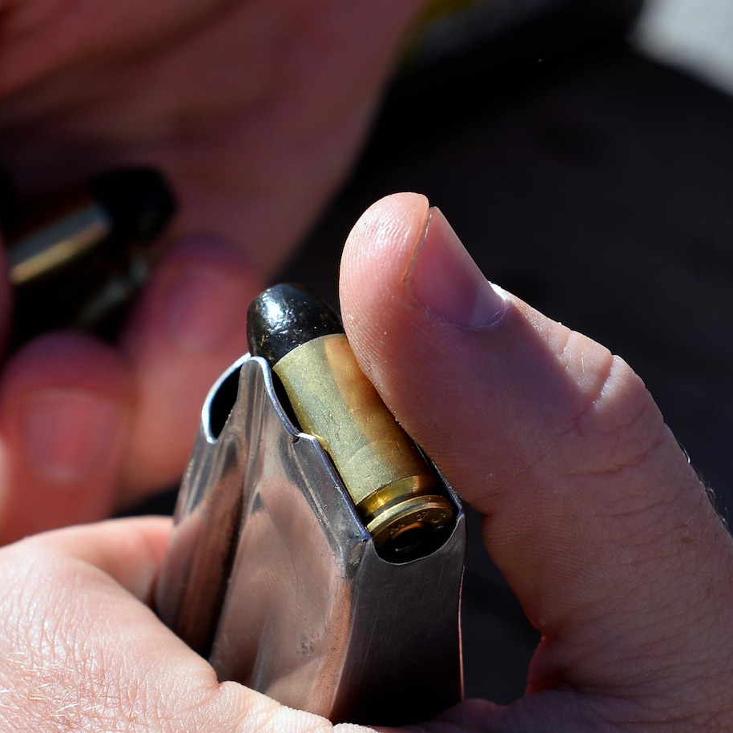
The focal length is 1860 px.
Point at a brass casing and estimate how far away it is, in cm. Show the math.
Pixel: (364, 443)
Edge pixels: (299, 345), (427, 539)
Apparent size = sqrt((427 - 299)**2 + (539 - 345)**2) = 232 px
Real size ~ 2.2 cm
Depth = focal length * real size / apparent size = 1860 * 2.2 / 232 = 17.6 cm
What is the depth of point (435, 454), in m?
0.18
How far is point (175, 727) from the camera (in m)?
0.19
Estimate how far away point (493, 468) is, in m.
0.18
